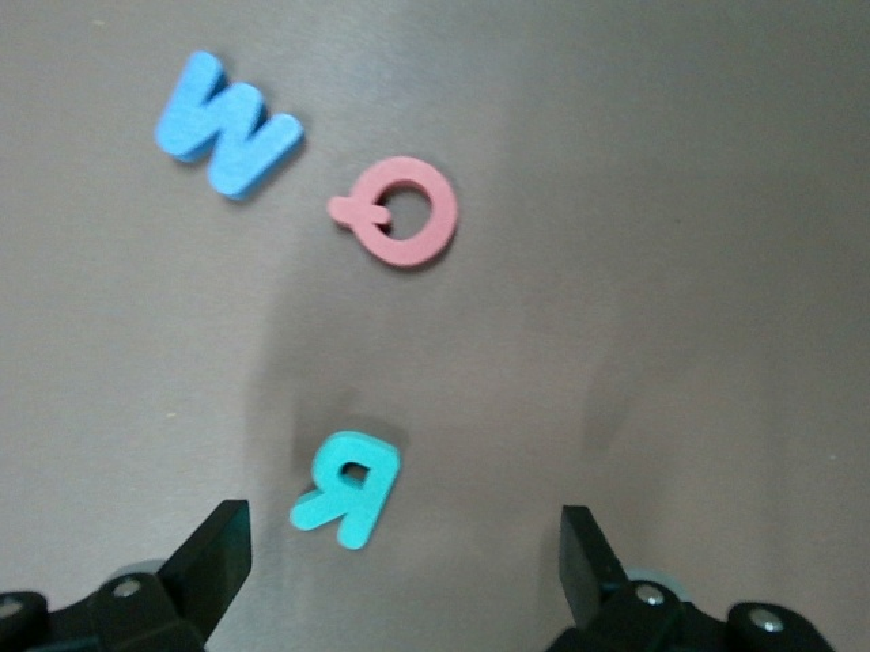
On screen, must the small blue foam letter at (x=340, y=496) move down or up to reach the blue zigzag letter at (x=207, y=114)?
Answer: Up.
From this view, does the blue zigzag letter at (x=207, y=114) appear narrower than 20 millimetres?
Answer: No.
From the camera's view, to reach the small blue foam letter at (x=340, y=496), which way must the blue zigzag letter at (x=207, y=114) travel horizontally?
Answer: Right.
